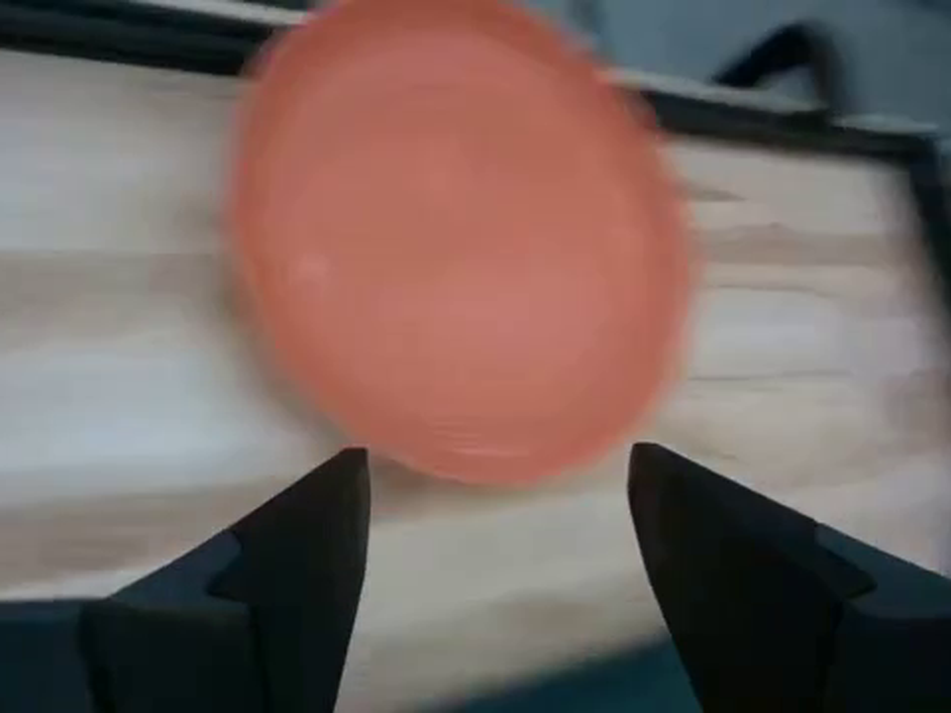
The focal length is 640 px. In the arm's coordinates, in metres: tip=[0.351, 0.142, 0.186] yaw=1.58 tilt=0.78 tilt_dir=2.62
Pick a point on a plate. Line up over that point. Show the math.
Plate: at (464, 238)
Going straight down, the gripper lands at: (263, 529)
Offset right in the image ~ 0.094 m
Offset up in the image ~ 0.156 m
Image right, in the arm's axes = (cos(yaw), sin(yaw)) = (cos(1.58), sin(1.58)) = (-0.009, 1.000)
Image up, in the arm's axes = (-sin(yaw), cos(yaw)) = (-1.000, -0.009)
Move = offset right * image right + offset up * image up = 0.094 * (-0.009, 1.000) + 0.156 * (-1.000, -0.009) = (-0.157, 0.093) m
Target = tip + move = (0.351, 0.142) + (-0.157, 0.093) = (0.194, 0.235) m
Distance to move = sqrt((-0.157)**2 + 0.093**2) = 0.182 m
Lined up before the move (within 0.02 m)? 0.182 >= 0.02, so no
